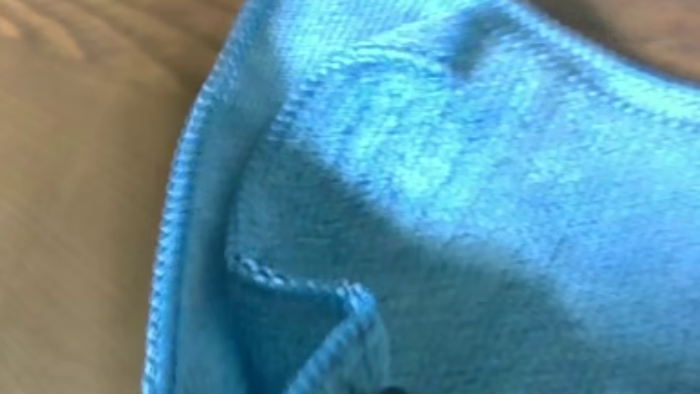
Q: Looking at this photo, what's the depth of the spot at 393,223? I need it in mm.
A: 158
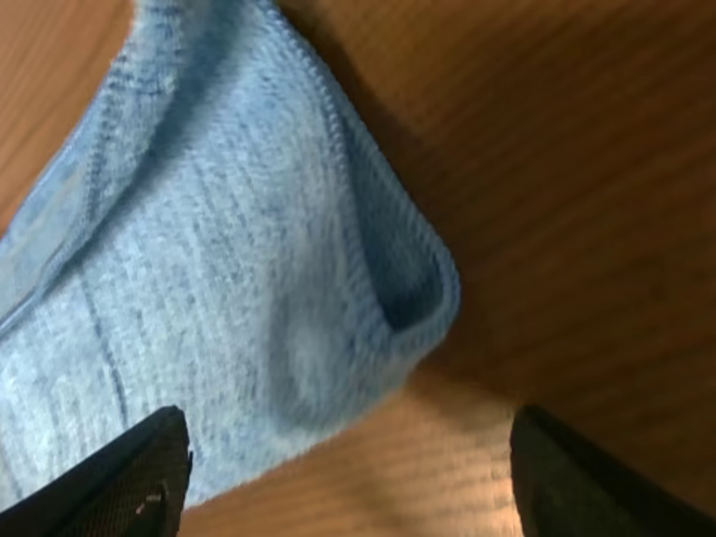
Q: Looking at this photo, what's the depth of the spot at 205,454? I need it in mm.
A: 143
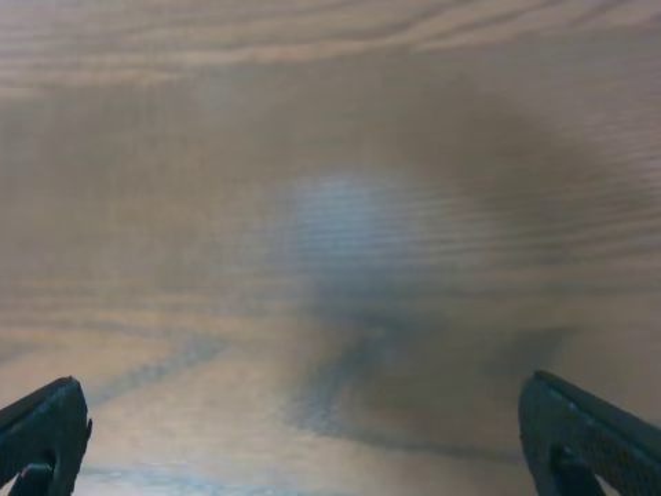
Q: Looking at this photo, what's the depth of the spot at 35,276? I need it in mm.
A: 237
